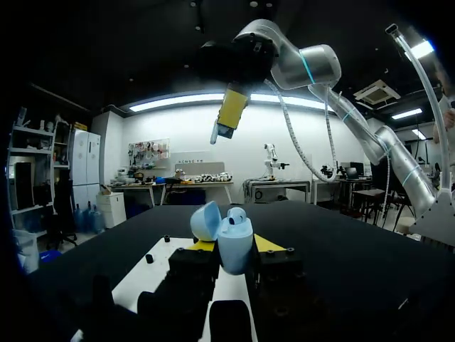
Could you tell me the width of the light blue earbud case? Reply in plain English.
The light blue earbud case: about 0.023 meters.
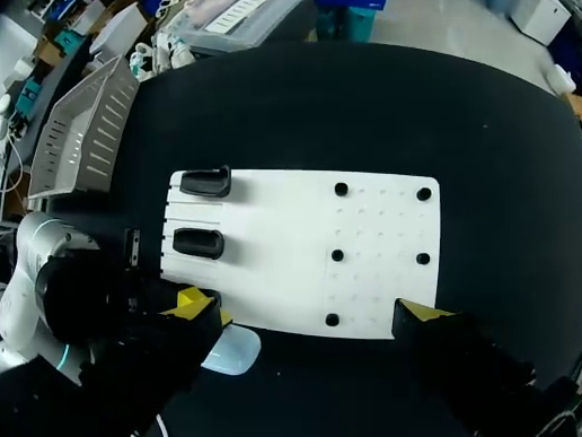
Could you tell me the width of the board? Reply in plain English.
The board: about 0.160 meters.
